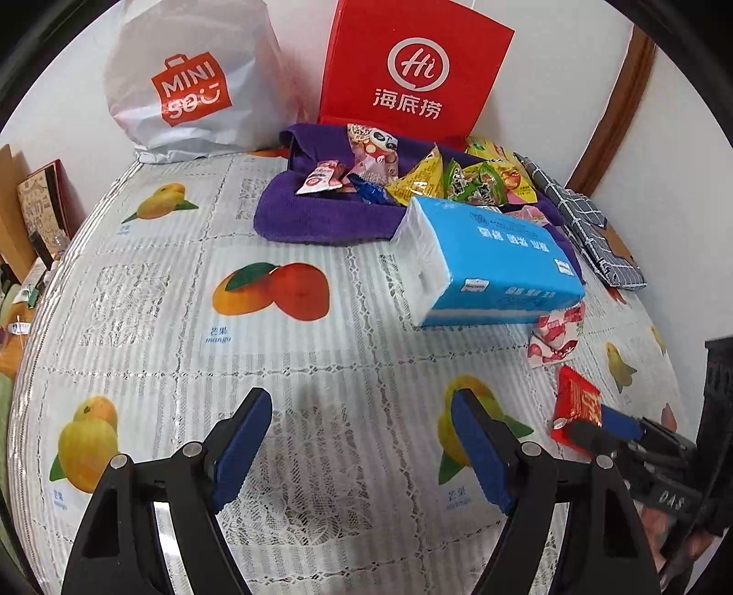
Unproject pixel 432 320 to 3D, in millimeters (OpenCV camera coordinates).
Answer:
(48, 2, 188)

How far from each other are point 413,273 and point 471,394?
0.363 ft

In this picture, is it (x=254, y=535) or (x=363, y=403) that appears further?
(x=363, y=403)

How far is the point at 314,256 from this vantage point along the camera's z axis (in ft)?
0.70

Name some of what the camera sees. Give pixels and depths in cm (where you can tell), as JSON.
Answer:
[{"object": "purple towel", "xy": [316, 219], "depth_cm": 20.2}, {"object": "red paper bag", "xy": [412, 73]}]

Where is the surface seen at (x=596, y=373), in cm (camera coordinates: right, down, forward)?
(24.2, 5.7, 21.1)

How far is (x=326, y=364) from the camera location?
0.17 metres

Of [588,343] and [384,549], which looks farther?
[588,343]

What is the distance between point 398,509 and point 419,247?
0.16 metres

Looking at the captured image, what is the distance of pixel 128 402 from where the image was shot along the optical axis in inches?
4.69

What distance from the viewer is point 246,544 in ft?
0.32

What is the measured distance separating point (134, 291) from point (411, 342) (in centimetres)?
20.8

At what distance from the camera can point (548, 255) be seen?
19.0 centimetres

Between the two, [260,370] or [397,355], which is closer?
[260,370]

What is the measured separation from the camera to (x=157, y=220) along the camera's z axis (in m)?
0.20

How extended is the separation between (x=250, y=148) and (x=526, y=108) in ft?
1.80

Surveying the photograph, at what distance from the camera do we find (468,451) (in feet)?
0.29

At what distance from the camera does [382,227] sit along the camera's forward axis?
0.724 feet
